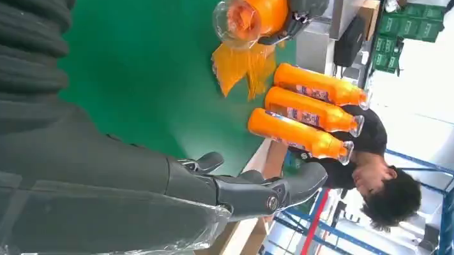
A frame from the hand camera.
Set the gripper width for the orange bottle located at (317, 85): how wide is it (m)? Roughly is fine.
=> Approximately 0.07 m.
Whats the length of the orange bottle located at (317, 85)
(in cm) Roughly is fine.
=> It's 27 cm long.
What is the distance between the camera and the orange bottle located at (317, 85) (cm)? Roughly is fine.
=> Around 78 cm.
